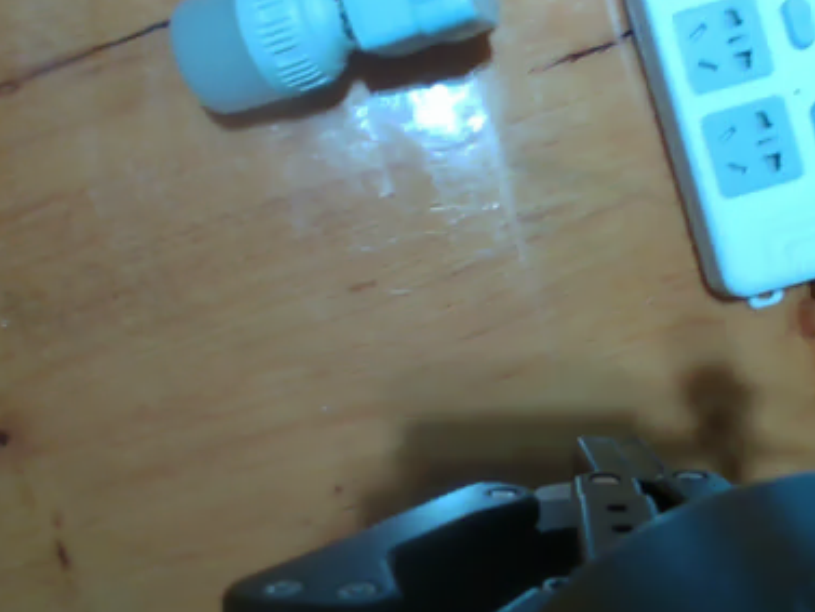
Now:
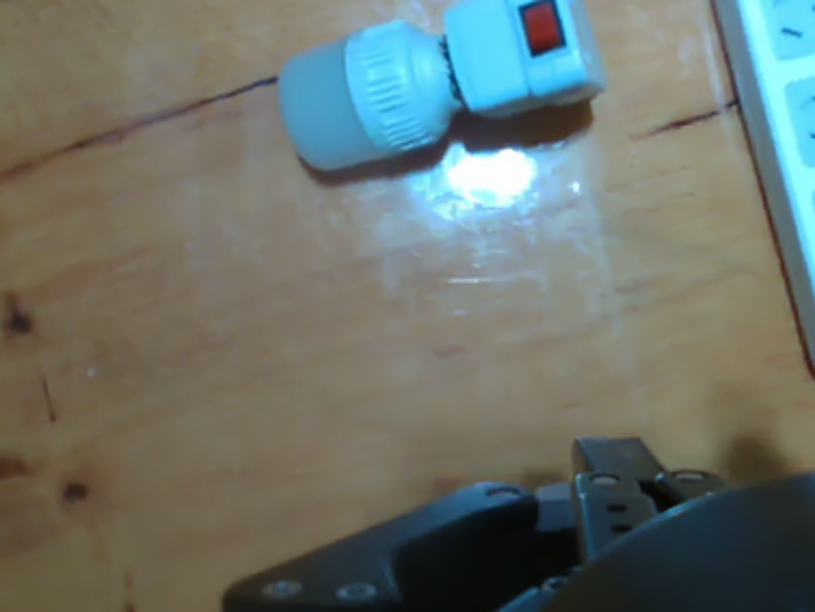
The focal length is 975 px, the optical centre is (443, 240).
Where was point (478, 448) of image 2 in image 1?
[392, 379]
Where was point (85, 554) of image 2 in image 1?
[11, 500]
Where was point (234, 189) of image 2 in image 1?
[137, 135]
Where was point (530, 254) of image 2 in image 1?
[435, 188]
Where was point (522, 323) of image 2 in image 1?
[429, 256]
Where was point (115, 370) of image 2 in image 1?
[28, 321]
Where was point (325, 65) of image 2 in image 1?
[216, 9]
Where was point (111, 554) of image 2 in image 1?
[37, 498]
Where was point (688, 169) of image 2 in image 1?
[586, 99]
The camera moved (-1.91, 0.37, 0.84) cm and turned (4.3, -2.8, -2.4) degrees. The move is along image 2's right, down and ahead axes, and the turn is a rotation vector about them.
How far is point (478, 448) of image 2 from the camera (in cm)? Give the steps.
In image 1: (392, 379)
Lens distortion: small
Without the rotation = (392, 379) rotated by (-4.3, 2.8, 2.4) degrees = (432, 453)
Parallax in x = 432 - 478 = -46 px
Pixels from centre = 432 - 443 = -11 px
Depth = (focal length · move right - pixels from centre · move ahead) / parallax = (975 · (-1.91) - (-11) · 0.84) / (-46) = (-1862.25 - (-9.24)) / (-46) = -1853.01 / (-46) = 40.3 cm
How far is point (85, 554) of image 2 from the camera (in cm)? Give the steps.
In image 1: (11, 500)
Lens distortion: small
Without the rotation = (11, 500) rotated by (-4.3, 2.8, 2.4) degrees = (46, 556)
Parallax in x = 46 - 85 = -39 px
Pixels from centre = 46 - 443 = -397 px
Depth = (focal length · move right - pixels from centre · move ahead) / parallax = (975 · (-1.91) - (-397) · 0.84) / (-39) = (-1862.25 - (-333.48)) / (-39) = -1528.77 / (-39) = 39.2 cm
